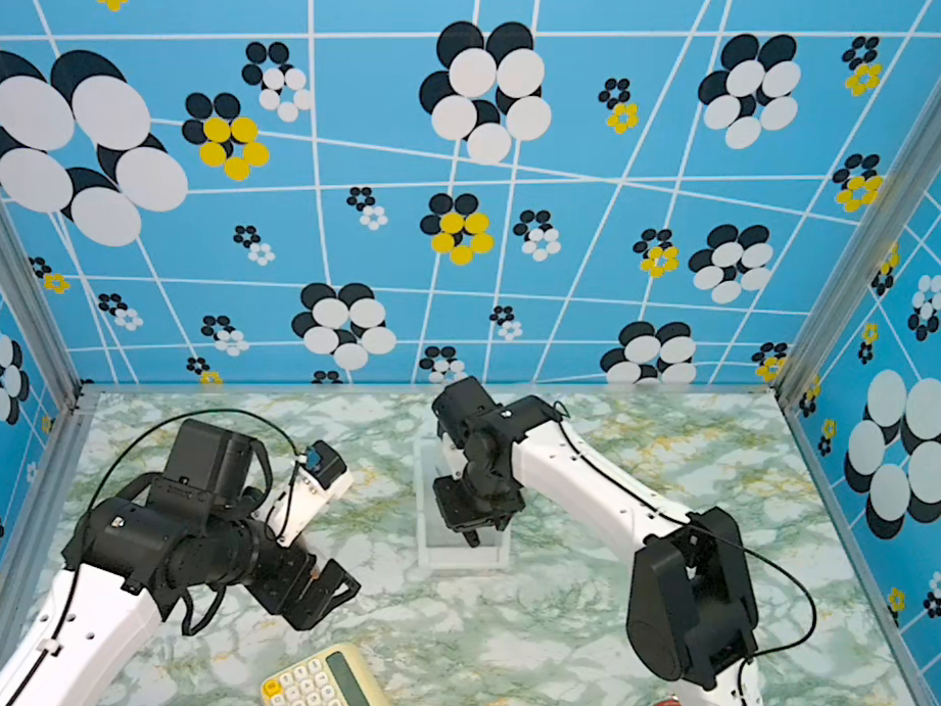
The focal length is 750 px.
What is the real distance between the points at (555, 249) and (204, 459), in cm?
70.2
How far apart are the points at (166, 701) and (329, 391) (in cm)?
55.0
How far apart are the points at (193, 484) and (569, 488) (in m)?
0.338
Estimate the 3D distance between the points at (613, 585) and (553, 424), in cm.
36.4
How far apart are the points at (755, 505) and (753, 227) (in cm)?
38.9
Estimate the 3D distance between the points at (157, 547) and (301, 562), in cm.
16.4
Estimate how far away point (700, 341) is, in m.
1.206
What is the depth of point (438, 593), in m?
0.996
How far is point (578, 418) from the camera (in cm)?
118.6
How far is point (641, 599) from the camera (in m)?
0.618
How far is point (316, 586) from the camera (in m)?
0.656
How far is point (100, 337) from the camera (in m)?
1.196
